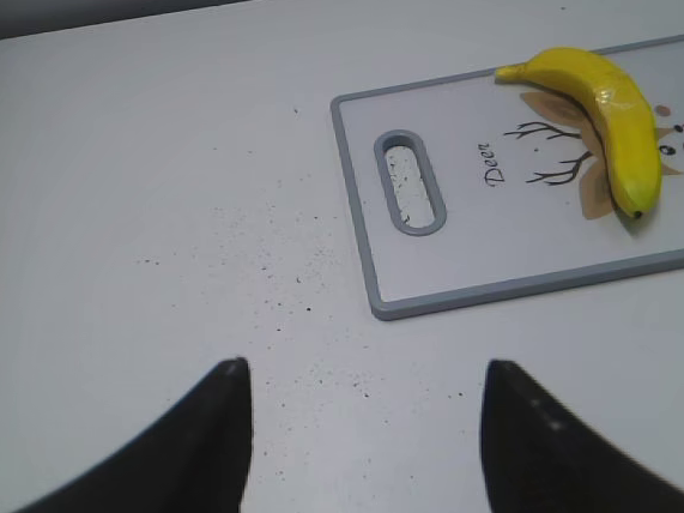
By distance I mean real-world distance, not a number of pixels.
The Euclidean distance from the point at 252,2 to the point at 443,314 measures sixteen inches.
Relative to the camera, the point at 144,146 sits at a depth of nineteen inches.
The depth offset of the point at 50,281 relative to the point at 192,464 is thirteen inches.
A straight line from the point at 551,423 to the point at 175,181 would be sixteen inches long.
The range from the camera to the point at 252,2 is twenty-four inches.
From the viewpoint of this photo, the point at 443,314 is fourteen inches away.
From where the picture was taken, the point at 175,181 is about eighteen inches away.
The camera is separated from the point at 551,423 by four inches.
